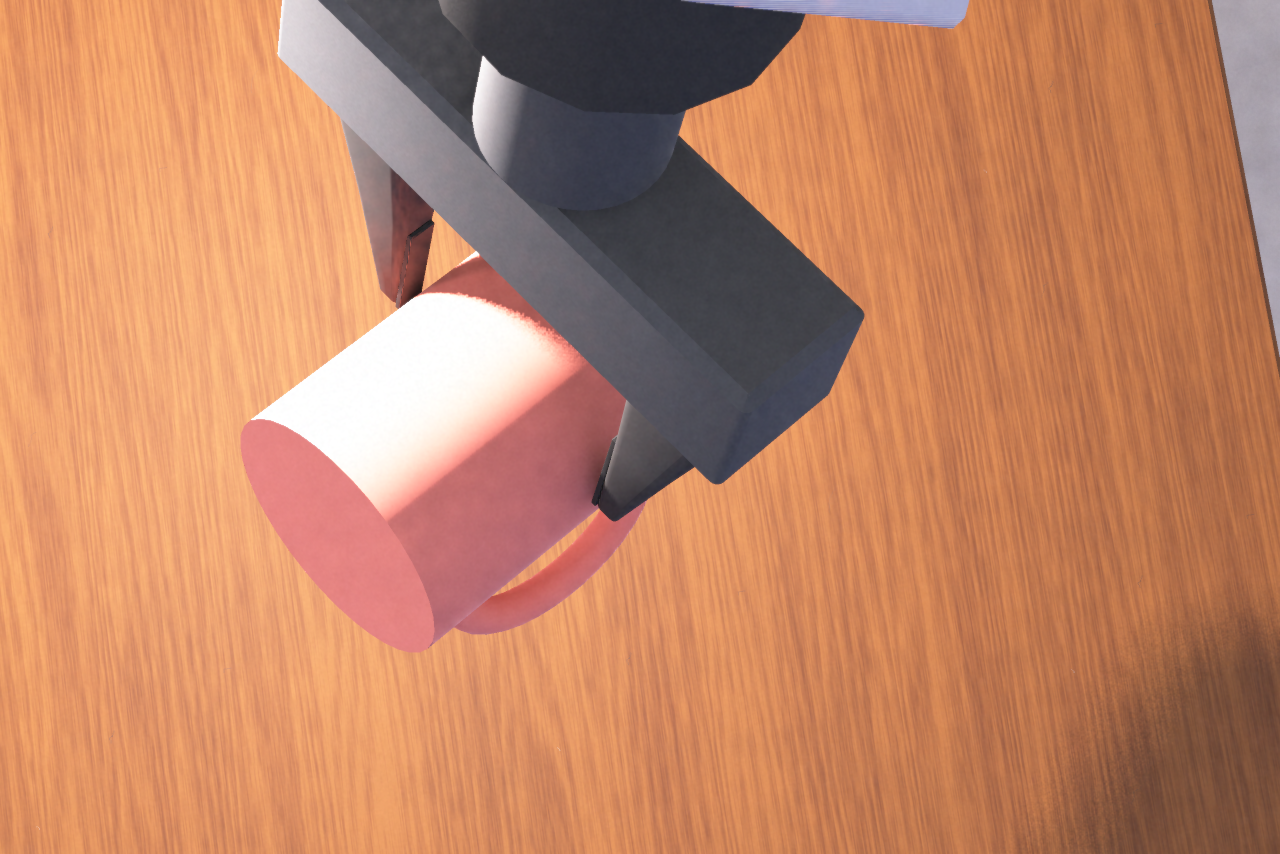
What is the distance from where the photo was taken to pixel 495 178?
62.2 cm

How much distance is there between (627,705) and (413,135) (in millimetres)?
388

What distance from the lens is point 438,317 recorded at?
2.337ft

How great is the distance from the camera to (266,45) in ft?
3.372

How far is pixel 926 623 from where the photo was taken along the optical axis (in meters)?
0.996

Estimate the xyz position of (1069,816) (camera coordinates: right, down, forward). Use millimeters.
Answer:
(145, 131, 986)

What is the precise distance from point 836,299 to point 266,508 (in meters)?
0.189

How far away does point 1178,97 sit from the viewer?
1027mm

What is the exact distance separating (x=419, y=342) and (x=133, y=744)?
1.084ft

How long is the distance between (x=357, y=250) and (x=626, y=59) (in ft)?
1.605

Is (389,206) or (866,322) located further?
(866,322)

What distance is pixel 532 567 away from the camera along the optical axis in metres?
0.998

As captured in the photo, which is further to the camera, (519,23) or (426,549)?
(426,549)

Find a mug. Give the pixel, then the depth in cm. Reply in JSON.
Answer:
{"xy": [442, 465], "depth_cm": 69.0}

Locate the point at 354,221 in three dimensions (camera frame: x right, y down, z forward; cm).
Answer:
(-9.9, -7.2, 101.8)

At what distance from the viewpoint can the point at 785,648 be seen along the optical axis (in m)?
0.994

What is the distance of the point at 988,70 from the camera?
1028mm

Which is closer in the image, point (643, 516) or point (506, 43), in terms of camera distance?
point (506, 43)
